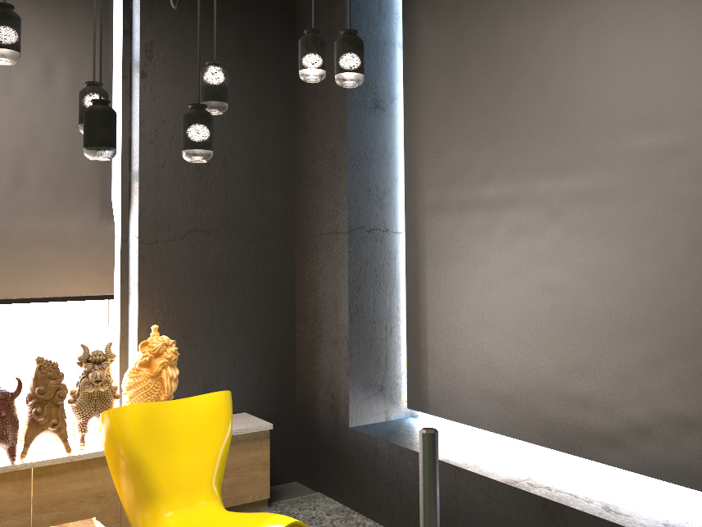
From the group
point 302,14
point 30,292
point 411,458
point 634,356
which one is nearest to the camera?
point 634,356

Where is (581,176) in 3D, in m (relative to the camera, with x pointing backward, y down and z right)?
(-3.56, -0.43, 1.14)

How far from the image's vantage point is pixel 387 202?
4727 mm

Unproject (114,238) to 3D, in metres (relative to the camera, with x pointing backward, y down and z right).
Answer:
(-4.65, -0.16, -1.51)

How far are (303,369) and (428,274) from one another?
3.79 feet

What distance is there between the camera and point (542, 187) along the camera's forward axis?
12.4 feet

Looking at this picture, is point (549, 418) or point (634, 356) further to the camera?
point (549, 418)

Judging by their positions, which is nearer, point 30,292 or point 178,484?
point 178,484

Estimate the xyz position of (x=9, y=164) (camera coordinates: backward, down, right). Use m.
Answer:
(-4.32, -0.59, -2.03)

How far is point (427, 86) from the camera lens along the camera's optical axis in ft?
14.9

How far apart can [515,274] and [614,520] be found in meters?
1.38

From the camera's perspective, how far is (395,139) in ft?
15.6

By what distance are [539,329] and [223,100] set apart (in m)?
1.99

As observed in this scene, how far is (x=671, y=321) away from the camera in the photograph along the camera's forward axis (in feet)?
10.4

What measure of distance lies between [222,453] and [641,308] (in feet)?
6.95

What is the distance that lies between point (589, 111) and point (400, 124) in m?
1.55

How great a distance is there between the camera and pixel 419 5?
4.58 metres

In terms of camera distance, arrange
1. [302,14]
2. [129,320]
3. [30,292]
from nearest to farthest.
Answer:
[30,292] < [129,320] < [302,14]

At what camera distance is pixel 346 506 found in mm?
4620

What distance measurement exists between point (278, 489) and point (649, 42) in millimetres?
3600

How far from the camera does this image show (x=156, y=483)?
3.43 metres

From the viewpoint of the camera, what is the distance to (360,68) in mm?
2927

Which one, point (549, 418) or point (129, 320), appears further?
point (129, 320)
